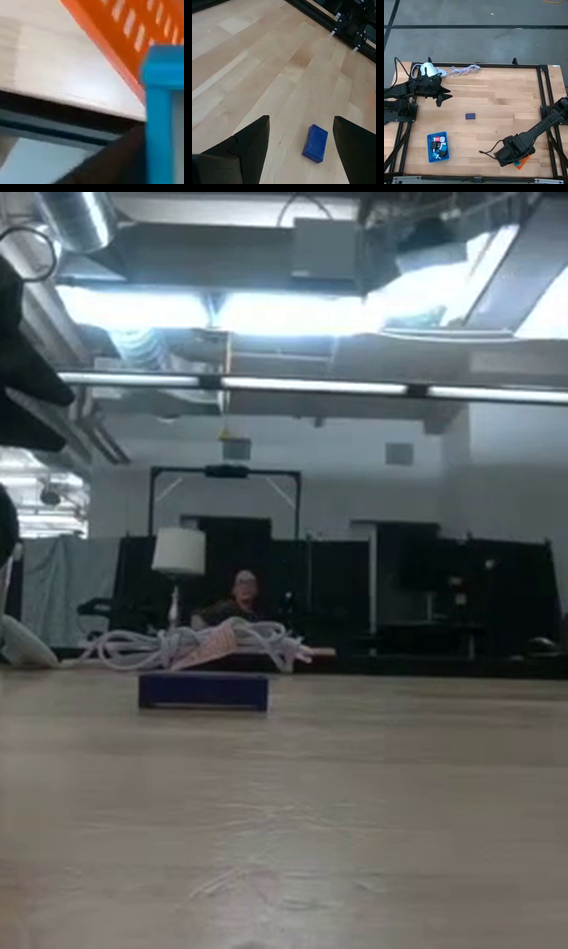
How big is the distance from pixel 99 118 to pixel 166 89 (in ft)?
0.457

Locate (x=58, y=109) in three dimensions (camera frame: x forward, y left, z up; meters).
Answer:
(0.222, 0.017, -0.010)

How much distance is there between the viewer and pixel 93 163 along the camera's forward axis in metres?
0.082

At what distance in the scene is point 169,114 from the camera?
8.7 cm

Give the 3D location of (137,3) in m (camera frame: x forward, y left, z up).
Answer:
(0.135, -0.016, 0.032)

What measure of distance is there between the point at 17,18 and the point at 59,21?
0.019 m

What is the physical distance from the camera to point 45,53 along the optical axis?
19.6cm

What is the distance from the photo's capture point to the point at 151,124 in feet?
0.295

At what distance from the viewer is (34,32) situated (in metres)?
0.189

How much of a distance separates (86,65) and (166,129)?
113 millimetres

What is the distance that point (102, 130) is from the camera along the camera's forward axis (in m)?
0.221

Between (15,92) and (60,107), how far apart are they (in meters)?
0.025

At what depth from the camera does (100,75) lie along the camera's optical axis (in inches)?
7.90

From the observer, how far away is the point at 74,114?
0.222 m

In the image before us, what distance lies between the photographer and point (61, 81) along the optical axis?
0.207 metres

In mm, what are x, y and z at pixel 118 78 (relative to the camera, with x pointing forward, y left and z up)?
(201, -15, 7)
